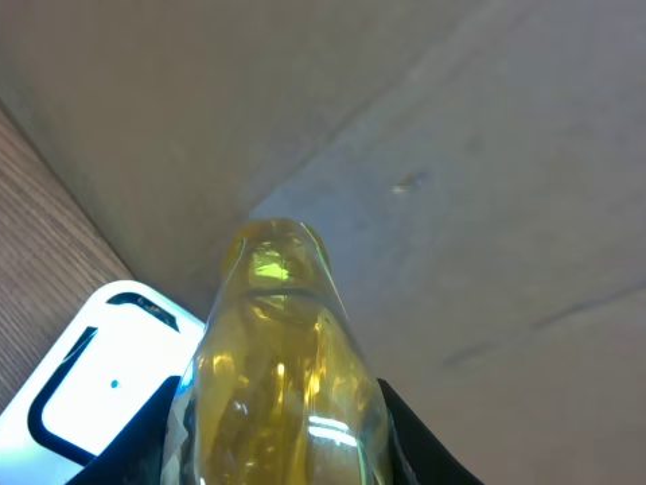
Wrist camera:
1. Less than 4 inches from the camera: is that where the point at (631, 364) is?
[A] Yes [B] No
[B]
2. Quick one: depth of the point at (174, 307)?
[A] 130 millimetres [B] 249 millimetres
[B]
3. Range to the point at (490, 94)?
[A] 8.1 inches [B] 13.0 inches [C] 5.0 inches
[A]
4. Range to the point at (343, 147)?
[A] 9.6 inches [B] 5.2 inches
[A]
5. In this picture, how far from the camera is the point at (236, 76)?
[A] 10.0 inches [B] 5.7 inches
[A]
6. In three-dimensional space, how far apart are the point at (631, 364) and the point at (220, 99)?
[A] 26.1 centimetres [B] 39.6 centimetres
[A]
